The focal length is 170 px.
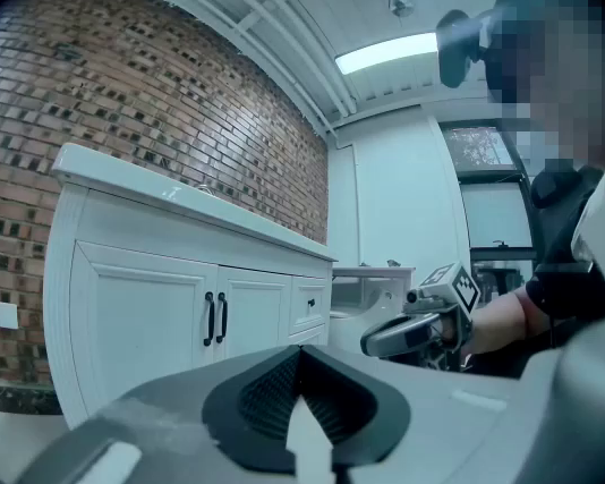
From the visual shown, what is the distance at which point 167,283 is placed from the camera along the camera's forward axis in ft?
0.935

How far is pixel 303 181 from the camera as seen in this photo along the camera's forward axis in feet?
5.783

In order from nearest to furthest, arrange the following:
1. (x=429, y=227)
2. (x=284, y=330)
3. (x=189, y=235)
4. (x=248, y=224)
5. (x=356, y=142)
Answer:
(x=189, y=235)
(x=248, y=224)
(x=284, y=330)
(x=429, y=227)
(x=356, y=142)

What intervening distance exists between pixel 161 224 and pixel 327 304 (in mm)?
824

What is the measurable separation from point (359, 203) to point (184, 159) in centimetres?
188.3

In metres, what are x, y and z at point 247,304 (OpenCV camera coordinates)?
(-0.157, 0.178, 0.453)

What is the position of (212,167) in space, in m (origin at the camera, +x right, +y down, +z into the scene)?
(-0.503, -0.433, 0.861)

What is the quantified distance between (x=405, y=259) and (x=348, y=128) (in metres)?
2.140

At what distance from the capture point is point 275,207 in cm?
136.1

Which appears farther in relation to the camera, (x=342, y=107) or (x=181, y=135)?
(x=342, y=107)

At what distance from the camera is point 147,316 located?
0.243 meters

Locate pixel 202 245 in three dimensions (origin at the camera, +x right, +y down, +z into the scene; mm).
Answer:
(-231, 5, 357)

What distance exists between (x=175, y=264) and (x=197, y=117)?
93.1cm

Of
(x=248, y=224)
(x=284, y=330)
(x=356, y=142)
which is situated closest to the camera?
(x=248, y=224)

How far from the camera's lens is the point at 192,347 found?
30.5 cm

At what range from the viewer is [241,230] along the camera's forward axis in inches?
17.26

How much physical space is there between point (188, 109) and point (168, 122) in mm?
172

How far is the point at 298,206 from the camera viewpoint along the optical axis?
1.656m

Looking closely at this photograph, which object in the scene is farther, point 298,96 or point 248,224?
point 298,96

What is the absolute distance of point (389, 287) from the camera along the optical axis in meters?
1.245

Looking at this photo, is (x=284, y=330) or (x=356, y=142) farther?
(x=356, y=142)

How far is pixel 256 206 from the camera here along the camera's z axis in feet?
3.821

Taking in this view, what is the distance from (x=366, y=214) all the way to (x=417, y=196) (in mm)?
626
